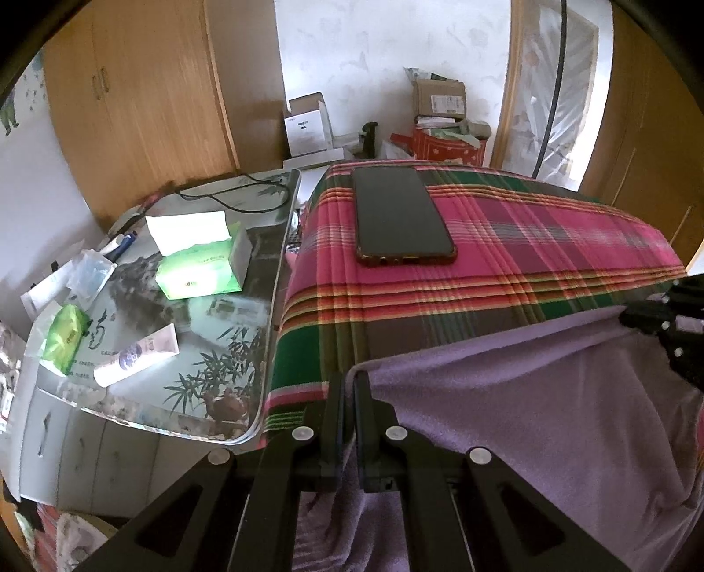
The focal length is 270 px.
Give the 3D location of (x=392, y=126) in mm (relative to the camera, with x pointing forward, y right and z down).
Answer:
(985, 191, -806)

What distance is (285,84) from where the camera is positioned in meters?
0.850

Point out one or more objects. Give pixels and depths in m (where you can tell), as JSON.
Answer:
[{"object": "white tube", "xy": [137, 357], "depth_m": 0.278}, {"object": "green wipes packet", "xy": [66, 337]}, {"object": "open green-and-white tissue box", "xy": [203, 260], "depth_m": 0.319}, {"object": "black cable", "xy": [238, 194]}, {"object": "soft purple cloth garment", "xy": [528, 409], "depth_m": 0.127}]

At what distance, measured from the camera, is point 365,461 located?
0.068 metres

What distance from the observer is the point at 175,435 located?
9.63 inches

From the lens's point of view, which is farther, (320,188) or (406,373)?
(320,188)

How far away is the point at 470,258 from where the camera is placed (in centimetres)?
20.0

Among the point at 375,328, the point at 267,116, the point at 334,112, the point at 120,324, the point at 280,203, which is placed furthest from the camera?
the point at 334,112

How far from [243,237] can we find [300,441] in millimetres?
360

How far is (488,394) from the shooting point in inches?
5.28

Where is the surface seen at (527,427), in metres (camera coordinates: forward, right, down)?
(0.121, 0.104, 0.069)

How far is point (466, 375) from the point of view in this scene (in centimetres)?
13.8

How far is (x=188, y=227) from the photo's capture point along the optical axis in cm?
29.3

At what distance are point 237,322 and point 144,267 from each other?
0.939 feet

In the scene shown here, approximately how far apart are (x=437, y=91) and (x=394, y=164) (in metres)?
0.827

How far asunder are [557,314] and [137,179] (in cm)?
110.3

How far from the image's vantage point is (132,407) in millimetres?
253

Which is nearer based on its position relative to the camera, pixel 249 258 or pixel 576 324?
pixel 576 324
